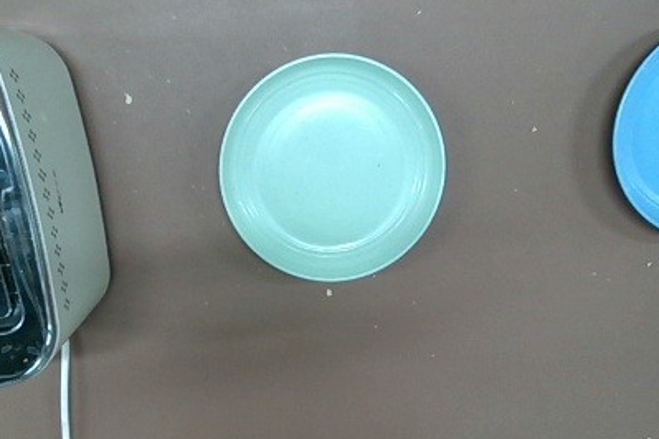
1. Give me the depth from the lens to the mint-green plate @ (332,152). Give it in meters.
Approximately 0.574m
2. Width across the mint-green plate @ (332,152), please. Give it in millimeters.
Approximately 198mm
